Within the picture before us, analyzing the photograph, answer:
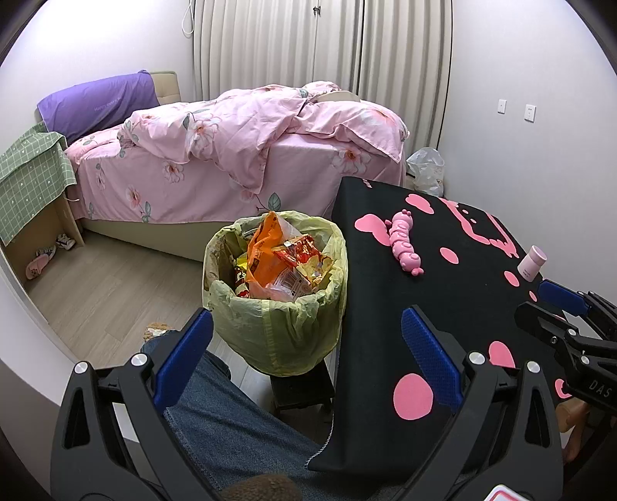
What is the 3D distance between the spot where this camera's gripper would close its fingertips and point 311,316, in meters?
0.158

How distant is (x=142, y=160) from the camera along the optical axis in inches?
28.10

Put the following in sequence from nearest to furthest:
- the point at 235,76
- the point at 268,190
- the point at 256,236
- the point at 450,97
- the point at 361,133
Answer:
the point at 256,236 → the point at 361,133 → the point at 268,190 → the point at 450,97 → the point at 235,76

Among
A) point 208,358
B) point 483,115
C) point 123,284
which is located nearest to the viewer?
point 208,358

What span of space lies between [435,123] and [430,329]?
250.8 centimetres

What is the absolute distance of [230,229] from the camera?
0.389 m

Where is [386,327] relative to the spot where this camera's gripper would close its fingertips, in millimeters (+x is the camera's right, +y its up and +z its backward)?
(89, -54, -108)

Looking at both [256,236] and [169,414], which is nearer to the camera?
[169,414]

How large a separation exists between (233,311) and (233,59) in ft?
8.776

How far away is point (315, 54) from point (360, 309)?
95.76 inches

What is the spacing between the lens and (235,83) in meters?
2.017

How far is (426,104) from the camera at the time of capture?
179.4 cm

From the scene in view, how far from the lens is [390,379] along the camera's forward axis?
0.623ft

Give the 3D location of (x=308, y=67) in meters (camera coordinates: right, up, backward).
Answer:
(0.024, 1.752, -1.836)

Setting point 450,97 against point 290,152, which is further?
point 450,97

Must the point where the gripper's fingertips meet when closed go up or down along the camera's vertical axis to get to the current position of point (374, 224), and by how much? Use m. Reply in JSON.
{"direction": "up", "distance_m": 0.072}

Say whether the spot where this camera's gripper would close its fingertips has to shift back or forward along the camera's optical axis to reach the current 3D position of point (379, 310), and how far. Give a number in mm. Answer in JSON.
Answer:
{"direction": "forward", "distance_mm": 127}

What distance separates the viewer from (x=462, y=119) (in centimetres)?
140.4

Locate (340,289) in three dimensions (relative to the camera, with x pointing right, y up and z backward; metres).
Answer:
(0.046, -0.056, -0.305)

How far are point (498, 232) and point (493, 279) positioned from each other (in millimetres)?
260

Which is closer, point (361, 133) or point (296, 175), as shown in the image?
point (361, 133)

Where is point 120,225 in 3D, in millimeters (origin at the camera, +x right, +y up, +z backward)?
(-987, 110, -975)

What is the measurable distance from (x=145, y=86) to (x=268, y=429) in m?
2.400

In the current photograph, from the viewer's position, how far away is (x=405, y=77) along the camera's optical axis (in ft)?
5.524

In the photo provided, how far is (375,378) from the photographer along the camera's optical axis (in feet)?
0.626

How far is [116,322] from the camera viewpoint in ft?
2.361

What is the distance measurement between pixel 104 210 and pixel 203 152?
898mm
